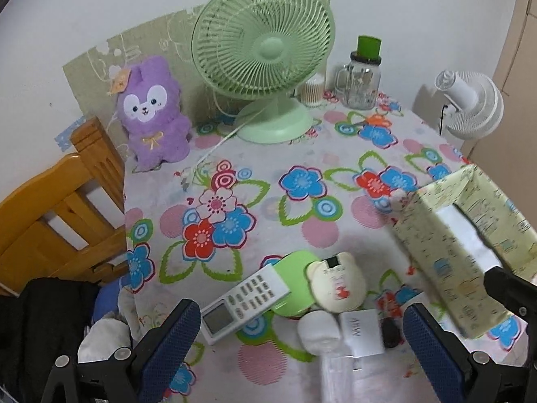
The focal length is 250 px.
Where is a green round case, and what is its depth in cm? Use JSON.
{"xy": [293, 271], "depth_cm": 32.4}
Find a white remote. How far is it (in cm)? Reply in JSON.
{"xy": [245, 303], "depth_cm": 28.2}
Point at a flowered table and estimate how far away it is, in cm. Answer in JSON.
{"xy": [258, 175], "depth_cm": 42.9}
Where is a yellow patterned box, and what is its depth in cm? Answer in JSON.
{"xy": [451, 271], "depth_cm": 26.7}
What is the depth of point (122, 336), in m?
0.411
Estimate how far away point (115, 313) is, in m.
0.487
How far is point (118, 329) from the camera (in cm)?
41.7
